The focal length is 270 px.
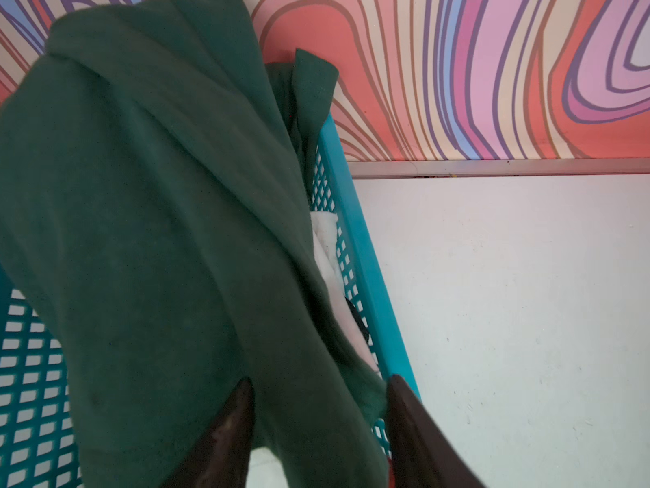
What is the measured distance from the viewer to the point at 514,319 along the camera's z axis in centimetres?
27.2

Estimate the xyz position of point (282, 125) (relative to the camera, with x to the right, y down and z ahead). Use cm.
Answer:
(-2.6, -6.8, 16.6)

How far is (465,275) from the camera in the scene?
0.940ft

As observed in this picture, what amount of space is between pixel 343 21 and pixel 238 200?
19.1cm

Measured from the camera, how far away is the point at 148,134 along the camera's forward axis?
0.11m

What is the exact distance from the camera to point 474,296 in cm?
27.9

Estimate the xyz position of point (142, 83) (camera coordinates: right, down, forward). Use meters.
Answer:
(-0.079, -0.065, 0.113)

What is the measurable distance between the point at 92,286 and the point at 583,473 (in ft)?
1.19

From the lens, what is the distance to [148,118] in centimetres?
11.1

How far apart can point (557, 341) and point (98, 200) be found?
363 millimetres

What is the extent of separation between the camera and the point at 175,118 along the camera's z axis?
0.11m

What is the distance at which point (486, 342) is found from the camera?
264 mm

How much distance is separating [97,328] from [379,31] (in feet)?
0.86

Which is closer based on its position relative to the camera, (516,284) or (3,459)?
(3,459)

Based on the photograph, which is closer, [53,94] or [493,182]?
[53,94]

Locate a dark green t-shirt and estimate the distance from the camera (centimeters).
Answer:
(144,210), 10.7 centimeters

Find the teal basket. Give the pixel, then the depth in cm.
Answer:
(367,274), 17.7 cm

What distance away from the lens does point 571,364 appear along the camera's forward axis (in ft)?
0.85

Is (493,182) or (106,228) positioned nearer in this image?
(106,228)
